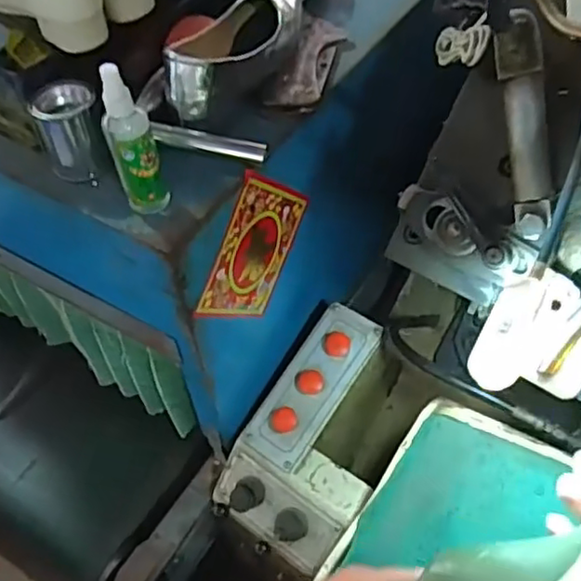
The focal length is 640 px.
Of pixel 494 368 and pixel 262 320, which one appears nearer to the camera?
pixel 494 368

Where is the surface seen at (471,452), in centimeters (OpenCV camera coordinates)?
(20.1, 18.0, 70.4)

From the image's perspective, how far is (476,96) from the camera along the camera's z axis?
53.3cm

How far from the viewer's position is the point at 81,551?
2.958 ft

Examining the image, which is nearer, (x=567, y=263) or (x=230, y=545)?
(x=567, y=263)

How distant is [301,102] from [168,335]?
0.289m

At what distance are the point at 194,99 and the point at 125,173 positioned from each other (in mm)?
115

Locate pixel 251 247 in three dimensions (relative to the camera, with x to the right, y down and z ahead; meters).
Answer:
(-0.042, -0.045, 0.705)

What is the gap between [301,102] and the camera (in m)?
0.705

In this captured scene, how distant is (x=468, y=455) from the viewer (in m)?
0.706

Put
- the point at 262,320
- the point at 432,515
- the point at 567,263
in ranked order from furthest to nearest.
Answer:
1. the point at 262,320
2. the point at 432,515
3. the point at 567,263

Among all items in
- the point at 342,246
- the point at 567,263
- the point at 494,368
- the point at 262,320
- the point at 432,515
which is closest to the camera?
the point at 494,368

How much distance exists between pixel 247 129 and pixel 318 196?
169mm

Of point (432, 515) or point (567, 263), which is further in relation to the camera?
point (432, 515)

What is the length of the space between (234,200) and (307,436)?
0.348 metres

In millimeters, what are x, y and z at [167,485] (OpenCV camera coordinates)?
(-188, 300, 968)

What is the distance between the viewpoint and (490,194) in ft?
1.732

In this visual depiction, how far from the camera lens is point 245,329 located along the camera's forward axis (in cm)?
78.8

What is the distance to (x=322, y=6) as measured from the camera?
84.2 cm

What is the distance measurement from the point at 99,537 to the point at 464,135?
2.468 ft

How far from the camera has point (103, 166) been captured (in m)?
0.641

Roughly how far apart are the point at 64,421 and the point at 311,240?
49.9cm

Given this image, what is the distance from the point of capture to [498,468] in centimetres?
68.9
